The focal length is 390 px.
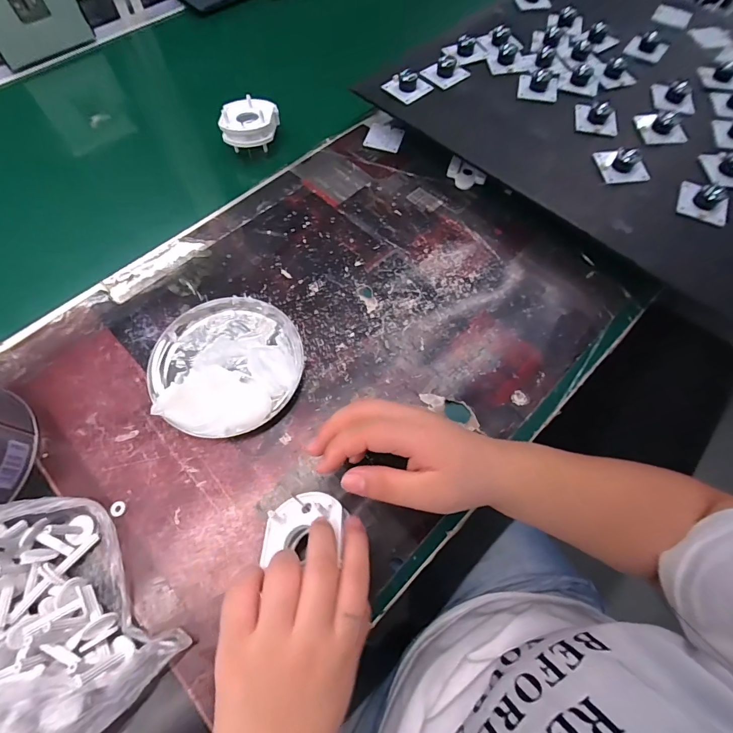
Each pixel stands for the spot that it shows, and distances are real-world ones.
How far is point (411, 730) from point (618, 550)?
215mm

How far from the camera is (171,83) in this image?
750 mm

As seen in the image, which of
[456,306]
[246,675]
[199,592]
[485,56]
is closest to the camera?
[246,675]

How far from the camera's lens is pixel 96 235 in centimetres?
90.5

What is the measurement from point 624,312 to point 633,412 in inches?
9.33

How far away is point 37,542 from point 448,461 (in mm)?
299

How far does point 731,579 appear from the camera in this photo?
22.1 centimetres

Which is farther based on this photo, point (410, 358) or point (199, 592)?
point (410, 358)

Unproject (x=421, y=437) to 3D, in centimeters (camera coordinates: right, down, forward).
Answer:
(3.4, 4.3, 23.7)

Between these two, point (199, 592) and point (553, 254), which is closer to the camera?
point (199, 592)

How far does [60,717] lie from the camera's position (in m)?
0.22

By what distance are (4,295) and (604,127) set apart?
3.754 ft

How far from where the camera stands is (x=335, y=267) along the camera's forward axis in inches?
15.37

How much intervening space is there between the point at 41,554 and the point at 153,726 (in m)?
0.14

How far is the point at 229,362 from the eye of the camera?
34.3 centimetres

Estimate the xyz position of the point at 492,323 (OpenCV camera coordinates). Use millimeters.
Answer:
(117, -40, 363)

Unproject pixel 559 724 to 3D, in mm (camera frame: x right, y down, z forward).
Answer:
(102, 188, 204)

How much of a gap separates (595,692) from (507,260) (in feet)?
1.12

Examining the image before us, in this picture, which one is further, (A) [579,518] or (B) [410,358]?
(B) [410,358]

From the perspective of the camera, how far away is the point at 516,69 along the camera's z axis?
0.47 m

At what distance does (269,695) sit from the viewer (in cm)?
18.7

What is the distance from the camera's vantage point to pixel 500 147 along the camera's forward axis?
39.6 cm

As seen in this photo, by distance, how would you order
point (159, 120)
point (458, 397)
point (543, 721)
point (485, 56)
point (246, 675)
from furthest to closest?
point (159, 120), point (485, 56), point (458, 397), point (543, 721), point (246, 675)
